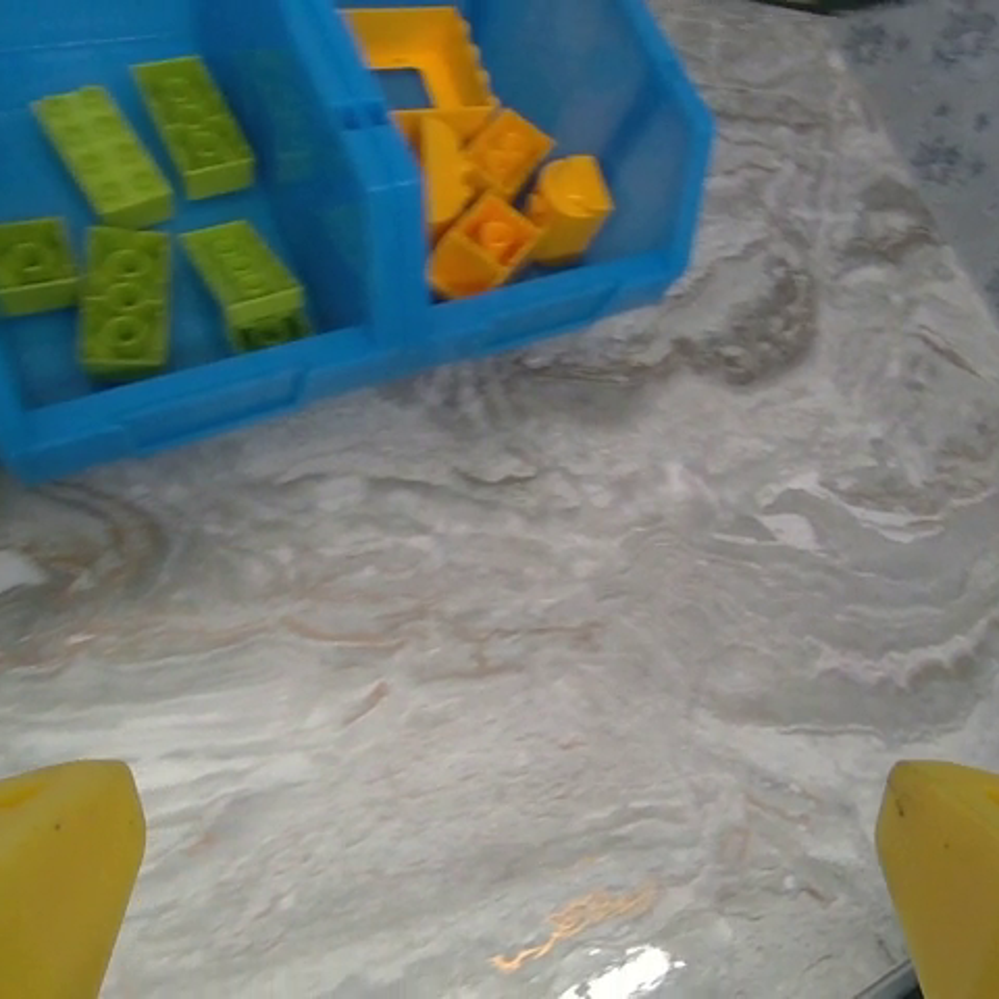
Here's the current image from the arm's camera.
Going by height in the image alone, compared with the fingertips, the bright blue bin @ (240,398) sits higher.
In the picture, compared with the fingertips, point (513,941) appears lower.
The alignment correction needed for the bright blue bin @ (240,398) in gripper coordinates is 10.4 cm left and 2.9 cm down.
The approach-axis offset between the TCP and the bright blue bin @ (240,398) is 23.3 cm.
